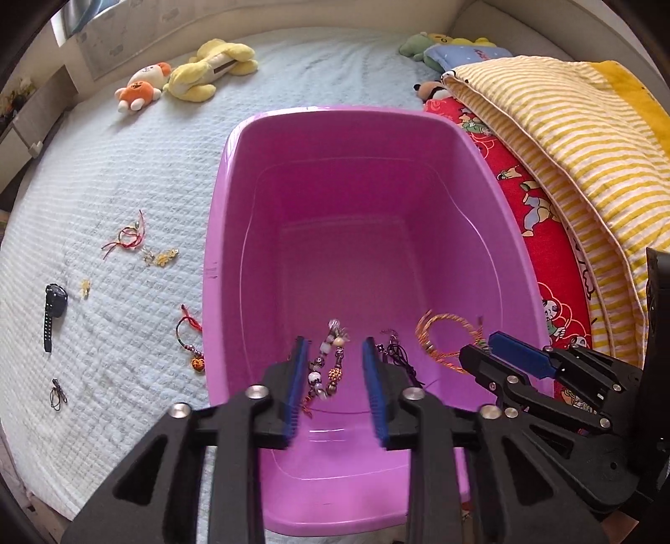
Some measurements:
How far from the camera would you say point (387,159) is in centimetres? Tell me briefly.

Around 28.1cm.

With point (138,383) as zero, what's the depth of the bedspread located at (126,176) in centimetres? Tell me briefly.

By about 10.1cm.

Estimate the distance from the camera to the pink tub located at (235,176). Use centimetres. Answer in a sentence.

The depth is 19.0cm.

What distance is point (360,280) from the camera at in centimetres? Tell me briefly.

Around 36.0cm.

